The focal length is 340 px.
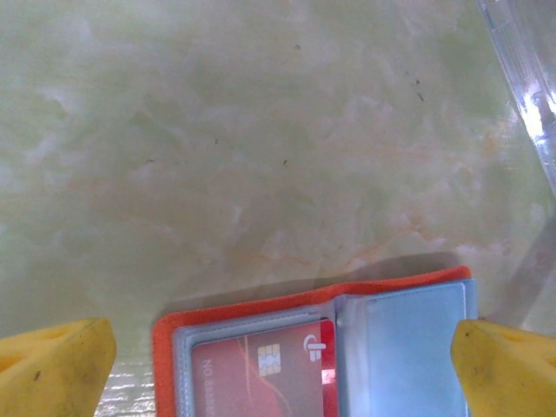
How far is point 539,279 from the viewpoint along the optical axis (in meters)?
0.198

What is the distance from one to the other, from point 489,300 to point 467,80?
117mm

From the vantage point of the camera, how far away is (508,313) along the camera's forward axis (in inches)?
7.42

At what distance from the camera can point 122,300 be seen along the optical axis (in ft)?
0.381

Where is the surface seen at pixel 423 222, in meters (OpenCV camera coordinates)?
(0.071, 0.007, 0.165)

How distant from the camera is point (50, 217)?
10.8cm

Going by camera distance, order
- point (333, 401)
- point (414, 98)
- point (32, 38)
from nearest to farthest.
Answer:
1. point (32, 38)
2. point (333, 401)
3. point (414, 98)

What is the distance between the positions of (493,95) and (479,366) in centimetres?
15.6

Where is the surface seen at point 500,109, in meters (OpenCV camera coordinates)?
(0.122, -0.054, 0.184)

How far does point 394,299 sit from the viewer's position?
0.145m

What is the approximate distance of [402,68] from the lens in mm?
159

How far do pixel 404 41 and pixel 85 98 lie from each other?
0.455ft

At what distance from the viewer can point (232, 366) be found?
12.1 centimetres

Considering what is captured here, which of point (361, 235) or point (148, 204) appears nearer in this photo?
point (148, 204)

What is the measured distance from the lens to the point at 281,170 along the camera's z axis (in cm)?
13.7

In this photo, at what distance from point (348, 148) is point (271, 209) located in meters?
0.045

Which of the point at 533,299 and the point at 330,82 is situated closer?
the point at 330,82
